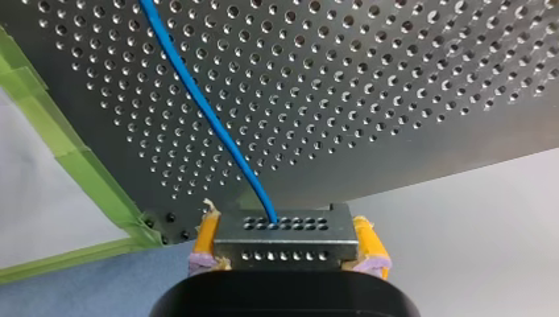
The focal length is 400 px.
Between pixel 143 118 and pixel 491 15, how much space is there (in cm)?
30.5

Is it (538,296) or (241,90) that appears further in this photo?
(538,296)

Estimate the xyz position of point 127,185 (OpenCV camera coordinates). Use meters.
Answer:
(-0.166, 0.017, 0.430)

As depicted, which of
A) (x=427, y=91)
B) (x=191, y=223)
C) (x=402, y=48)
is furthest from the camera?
(x=191, y=223)

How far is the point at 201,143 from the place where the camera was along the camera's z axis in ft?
1.27

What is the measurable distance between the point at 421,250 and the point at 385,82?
0.25 m

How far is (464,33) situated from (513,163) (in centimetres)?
16.0

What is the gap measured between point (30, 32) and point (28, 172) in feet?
0.55

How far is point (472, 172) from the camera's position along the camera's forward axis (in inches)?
16.13

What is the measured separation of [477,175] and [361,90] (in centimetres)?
16.8

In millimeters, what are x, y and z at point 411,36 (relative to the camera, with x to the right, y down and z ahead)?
(102, -104, 311)

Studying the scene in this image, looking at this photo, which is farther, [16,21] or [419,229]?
[419,229]

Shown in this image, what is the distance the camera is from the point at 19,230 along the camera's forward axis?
0.50m

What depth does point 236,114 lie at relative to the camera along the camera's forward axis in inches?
14.48

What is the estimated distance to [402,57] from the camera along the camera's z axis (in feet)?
1.06

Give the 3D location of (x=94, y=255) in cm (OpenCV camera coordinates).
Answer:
(-24.5, 11.3, 52.3)

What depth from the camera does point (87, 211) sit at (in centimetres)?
46.4

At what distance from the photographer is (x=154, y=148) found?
39.6 cm

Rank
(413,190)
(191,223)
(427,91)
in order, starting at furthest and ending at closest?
(191,223) > (413,190) > (427,91)

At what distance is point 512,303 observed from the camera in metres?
0.56

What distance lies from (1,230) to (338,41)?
1.556 feet

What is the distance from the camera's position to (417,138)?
36.8 centimetres

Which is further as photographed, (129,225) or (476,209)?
(129,225)
